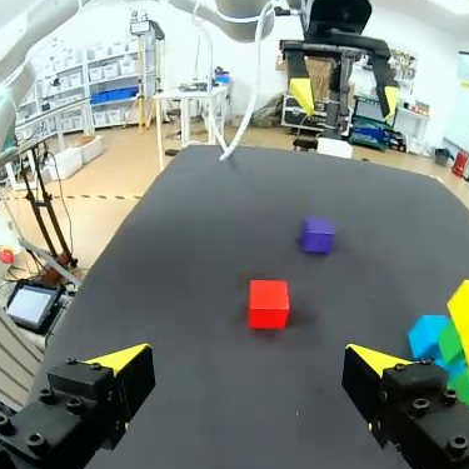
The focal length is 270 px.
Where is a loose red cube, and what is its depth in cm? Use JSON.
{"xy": [268, 303], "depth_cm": 20.5}
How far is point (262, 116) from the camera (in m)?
3.623
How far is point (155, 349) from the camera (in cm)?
19.4
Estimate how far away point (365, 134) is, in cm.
350.1
